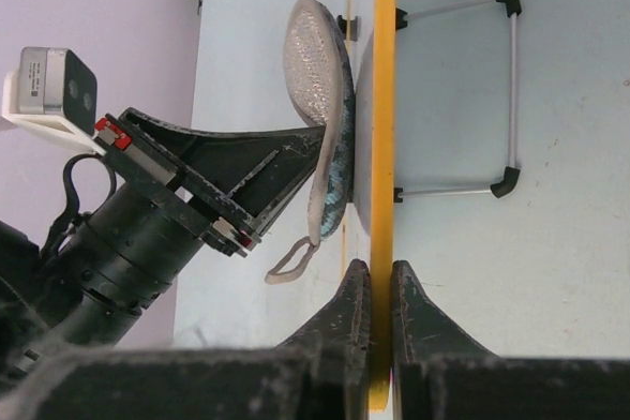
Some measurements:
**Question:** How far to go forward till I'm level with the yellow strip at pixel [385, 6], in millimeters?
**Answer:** 46 millimeters

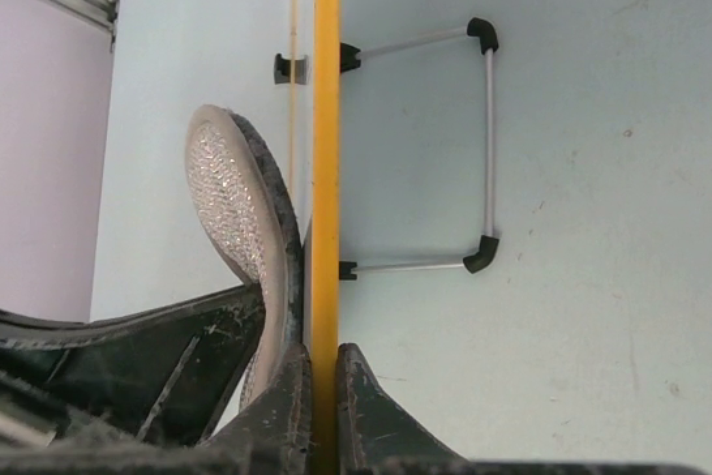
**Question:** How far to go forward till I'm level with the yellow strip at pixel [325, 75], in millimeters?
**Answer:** 39 millimeters

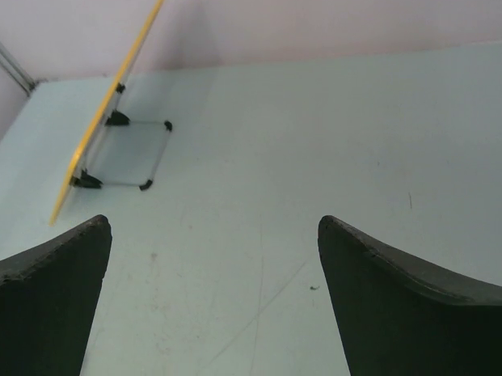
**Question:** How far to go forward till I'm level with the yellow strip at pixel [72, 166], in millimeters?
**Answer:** 177 millimeters

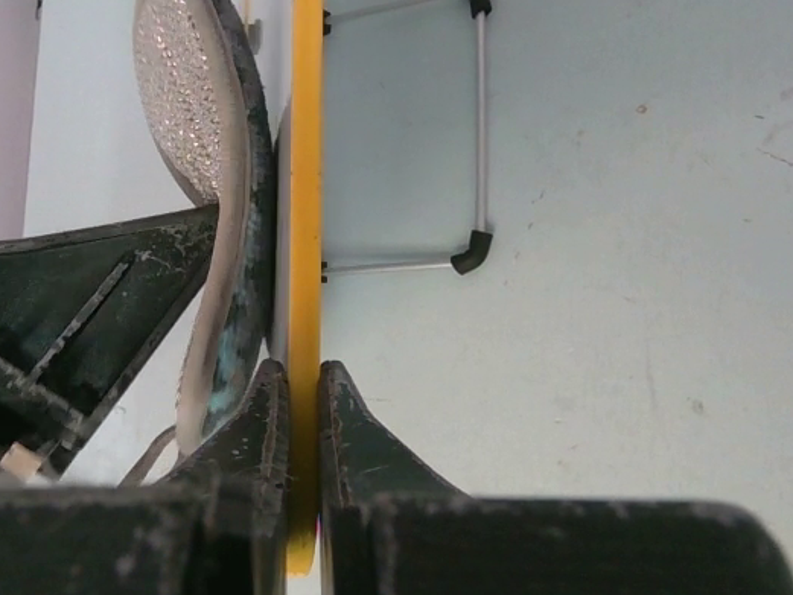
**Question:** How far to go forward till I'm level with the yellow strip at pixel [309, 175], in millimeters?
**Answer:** 18 millimeters

